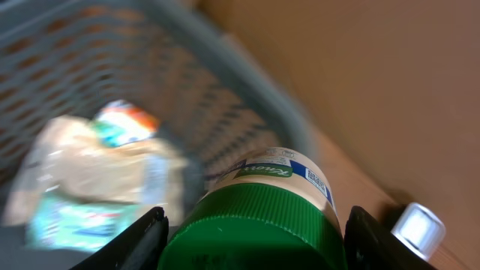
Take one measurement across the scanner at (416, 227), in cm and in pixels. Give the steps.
Real span ~ 11.5 cm
Edge pixels: (400, 216), (439, 243)
Span in the image = sqrt((439 - 400)**2 + (243 - 216)**2) = 47 px
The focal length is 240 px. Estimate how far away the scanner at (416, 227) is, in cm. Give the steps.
Depth = focal length * real span / span in the image = 240 * 11.5 / 47 = 58.7 cm
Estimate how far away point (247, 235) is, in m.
0.068
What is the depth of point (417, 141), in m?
0.510
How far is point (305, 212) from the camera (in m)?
0.075
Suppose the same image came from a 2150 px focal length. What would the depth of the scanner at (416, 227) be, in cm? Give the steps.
Depth = focal length * real span / span in the image = 2150 * 11.5 / 47 = 526.1 cm
